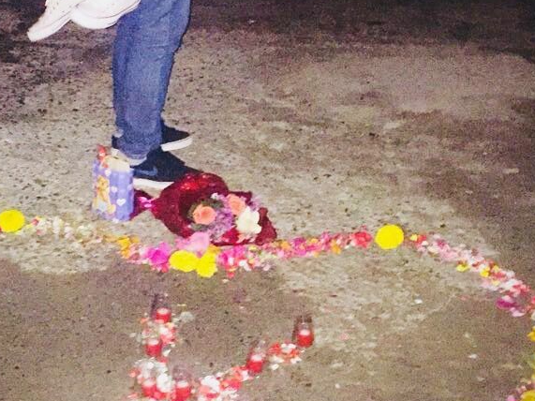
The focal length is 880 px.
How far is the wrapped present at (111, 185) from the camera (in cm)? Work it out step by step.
Opposite edges: (112, 149), (114, 222)
Physical size ≈ 28.6 cm
Size in the image = √((114 − 112)² + (222 − 149)²) = 73 px
Depth = focal length × physical size / size in the image = 880 × 28.6 / 73 = 344.8 cm
